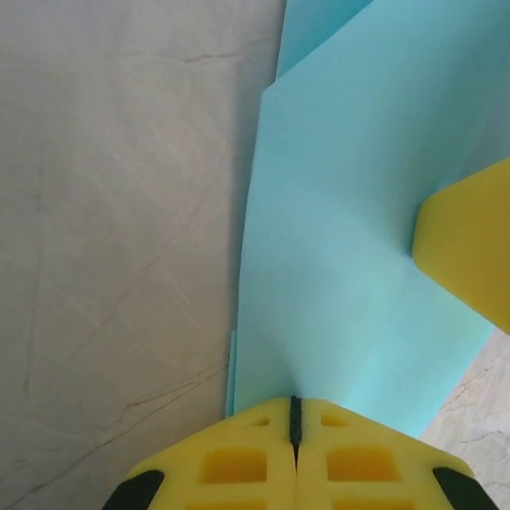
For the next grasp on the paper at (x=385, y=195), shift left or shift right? right
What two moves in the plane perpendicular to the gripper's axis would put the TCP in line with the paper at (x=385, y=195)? 0.020 meters to the right, 0.045 meters up
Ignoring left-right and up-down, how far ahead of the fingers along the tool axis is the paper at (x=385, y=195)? approximately 0.021 meters
